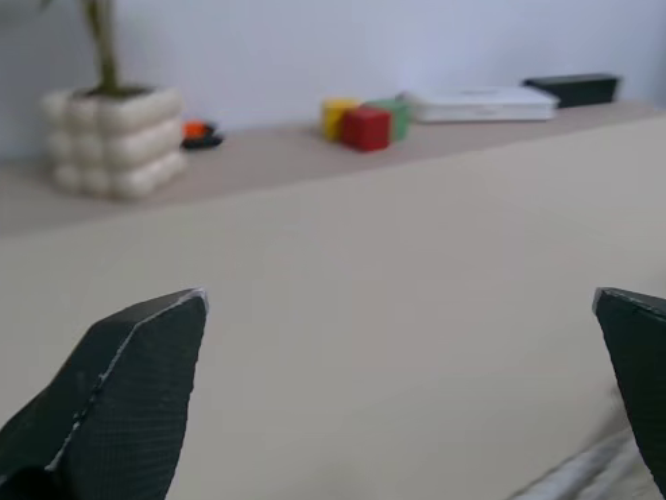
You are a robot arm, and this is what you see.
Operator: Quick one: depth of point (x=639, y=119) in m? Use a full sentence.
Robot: The camera is separated from point (x=639, y=119) by 0.73 m.
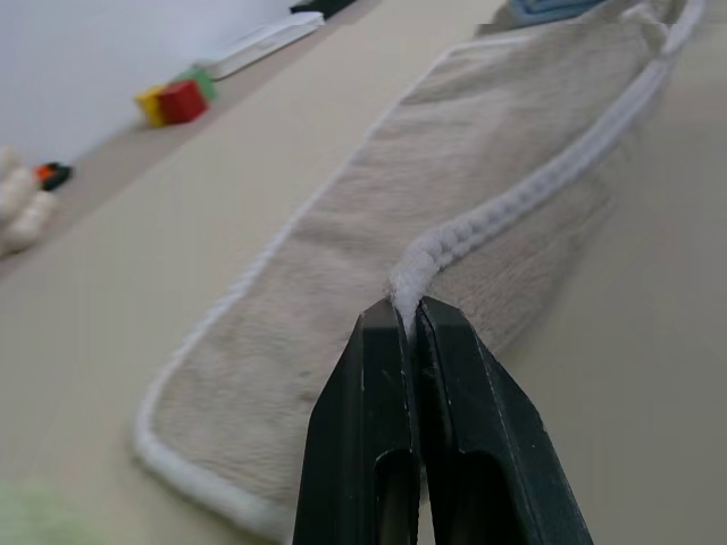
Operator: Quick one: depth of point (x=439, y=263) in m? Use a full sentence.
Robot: The camera is separated from point (x=439, y=263) by 0.11 m.
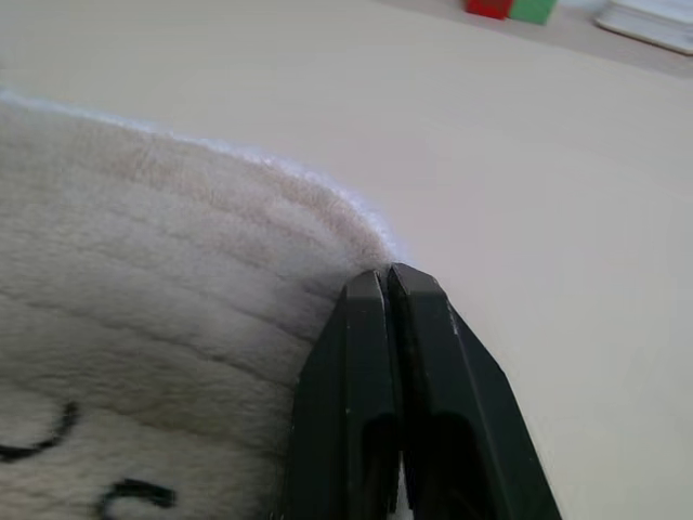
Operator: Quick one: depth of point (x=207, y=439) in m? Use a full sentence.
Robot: The camera is separated from point (x=207, y=439) by 0.07 m.
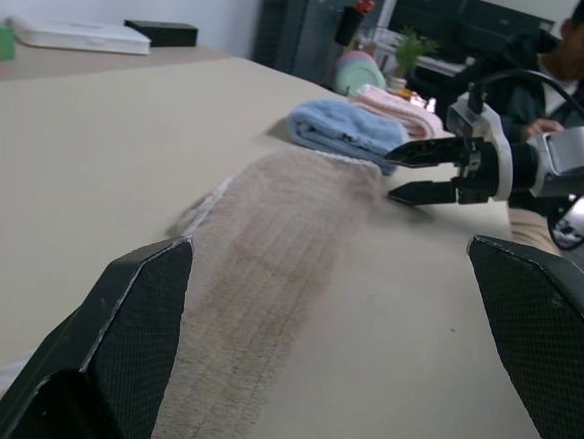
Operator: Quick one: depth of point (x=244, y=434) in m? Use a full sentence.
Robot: The camera is separated from point (x=244, y=434) by 0.17 m.
